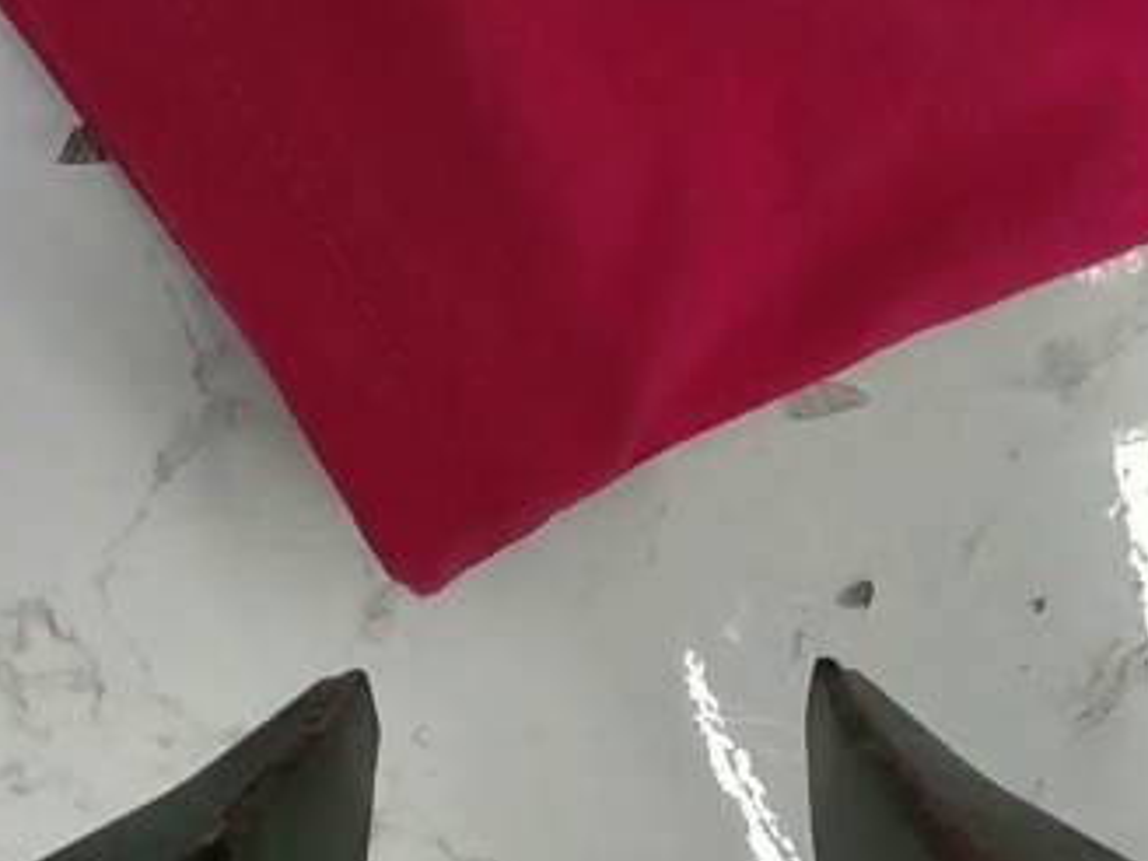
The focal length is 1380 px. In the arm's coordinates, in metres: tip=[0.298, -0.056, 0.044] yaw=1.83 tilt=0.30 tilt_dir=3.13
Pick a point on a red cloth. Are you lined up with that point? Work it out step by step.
Red cloth: at (589, 61)
Spot straight below the gripper: (561, 517)
Offset right in the image ≈ 0.004 m
Offset up in the image ≈ 0.060 m
Image right, in the arm's axes = (cos(yaw), sin(yaw)) = (cos(1.83), sin(1.83)) = (-0.256, 0.967)
Image up, in the arm's axes = (-sin(yaw), cos(yaw)) = (-0.967, -0.256)
Move = offset right × image right + offset up × image up = 0.004 × (-0.256, 0.967) + 0.060 × (-0.967, -0.256) = (-0.059, -0.011) m
Goal = tip + move = (0.298, -0.056) + (-0.059, -0.011) = (0.239, -0.067) m
Length of the move = √((-0.059)² + (-0.011)²) = 0.060 m
Lined up (within 0.02 m)? 0.060 ≥ 0.02, so no
